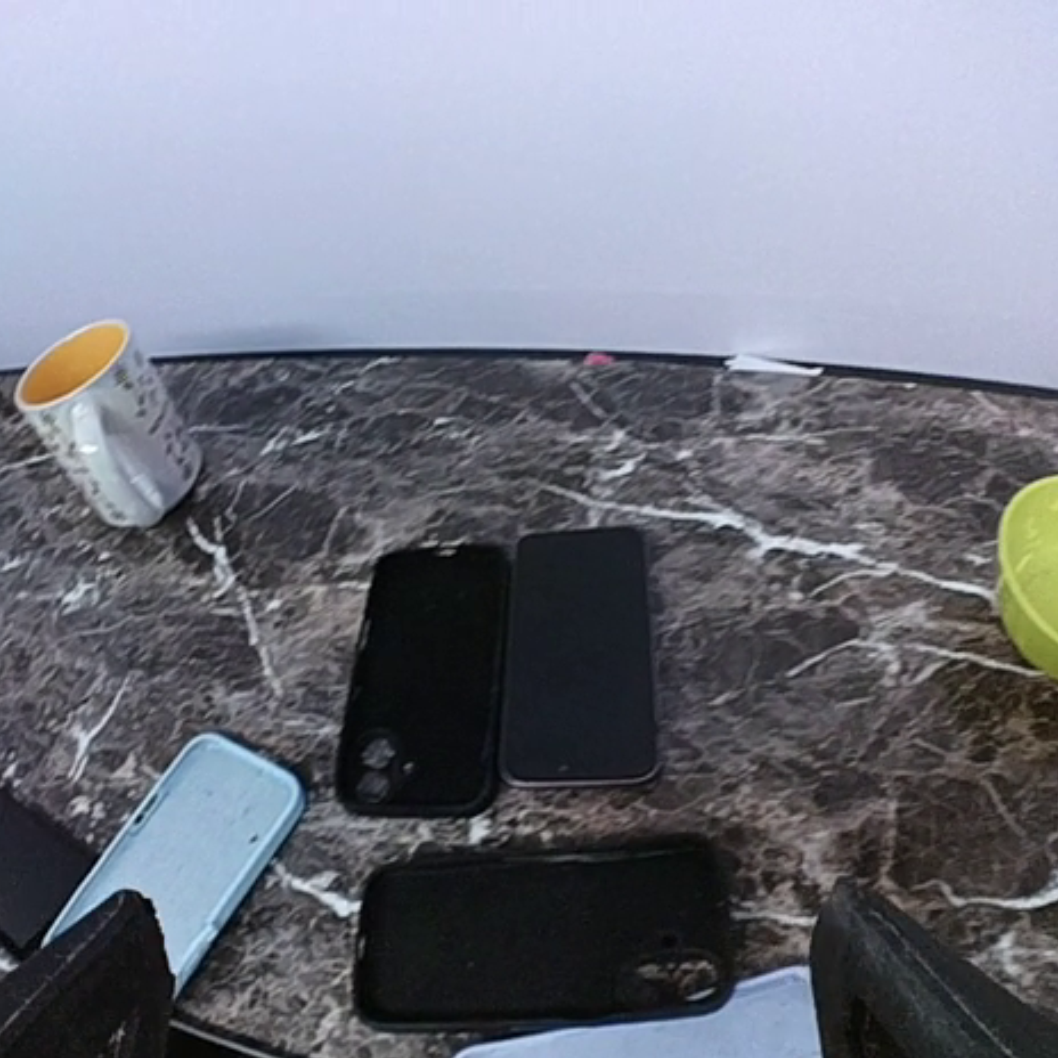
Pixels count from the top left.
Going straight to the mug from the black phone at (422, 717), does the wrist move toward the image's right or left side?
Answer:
Left
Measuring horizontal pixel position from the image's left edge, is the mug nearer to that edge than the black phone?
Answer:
Yes
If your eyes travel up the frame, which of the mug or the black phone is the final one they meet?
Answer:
The mug
